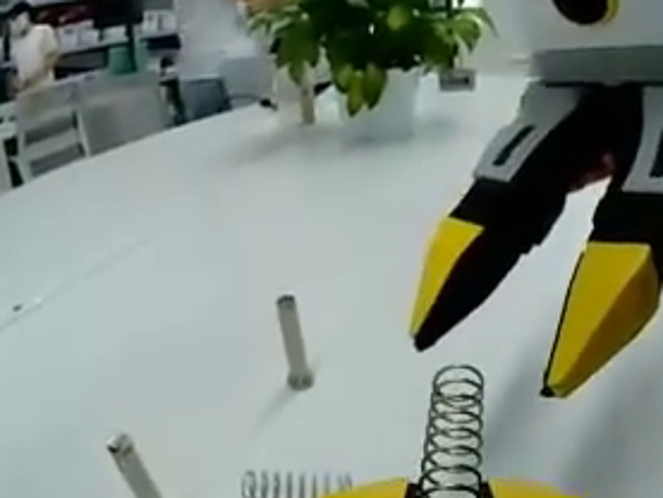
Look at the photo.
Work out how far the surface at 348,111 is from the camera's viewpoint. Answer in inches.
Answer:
33 inches.
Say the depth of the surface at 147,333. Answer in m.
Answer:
0.38 metres.
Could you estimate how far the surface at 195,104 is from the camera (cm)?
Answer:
159 centimetres.
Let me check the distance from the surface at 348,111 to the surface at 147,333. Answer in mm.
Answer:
564 millimetres.
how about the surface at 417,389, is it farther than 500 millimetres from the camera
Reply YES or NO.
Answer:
NO.
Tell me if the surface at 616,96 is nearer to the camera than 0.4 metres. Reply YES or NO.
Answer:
YES.
